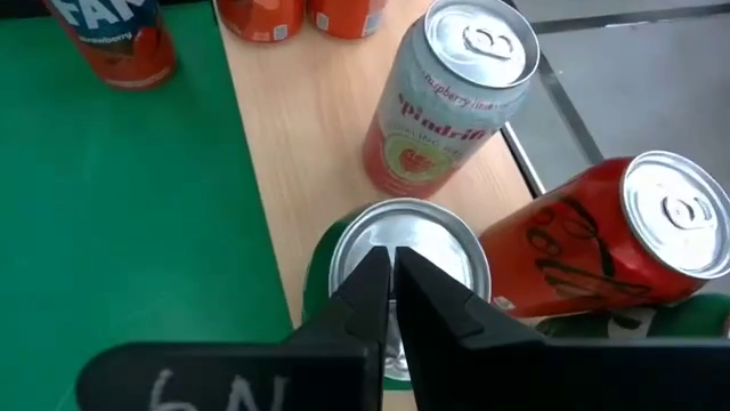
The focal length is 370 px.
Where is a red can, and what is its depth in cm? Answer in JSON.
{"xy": [617, 243], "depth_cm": 14.7}
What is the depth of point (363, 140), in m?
0.273
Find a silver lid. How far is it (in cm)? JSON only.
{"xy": [675, 201], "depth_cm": 14.9}
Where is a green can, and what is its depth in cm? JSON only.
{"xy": [692, 319], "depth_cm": 14.3}
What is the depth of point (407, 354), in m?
0.091
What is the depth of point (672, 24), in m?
1.855
